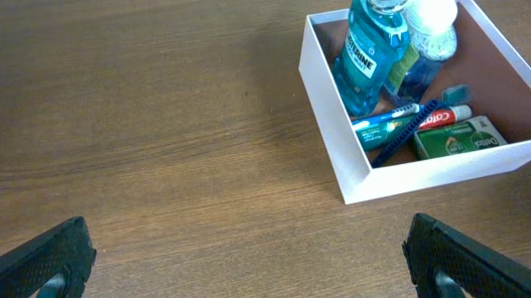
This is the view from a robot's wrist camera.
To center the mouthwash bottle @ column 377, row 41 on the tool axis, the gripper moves 0.116 metres right and 0.003 metres up.
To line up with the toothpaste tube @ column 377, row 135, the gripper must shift right.
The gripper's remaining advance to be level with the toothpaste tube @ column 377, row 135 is 0.253 metres.
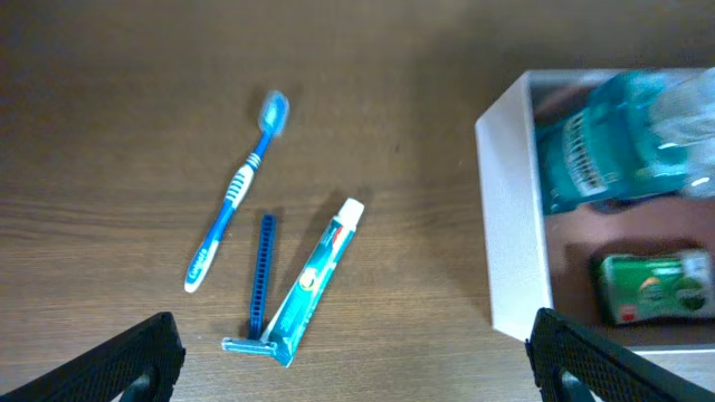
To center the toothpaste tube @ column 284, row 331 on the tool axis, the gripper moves 0.059 metres left and 0.152 metres down.
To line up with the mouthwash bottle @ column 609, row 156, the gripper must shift right.
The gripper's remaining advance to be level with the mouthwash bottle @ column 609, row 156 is 0.141 metres.
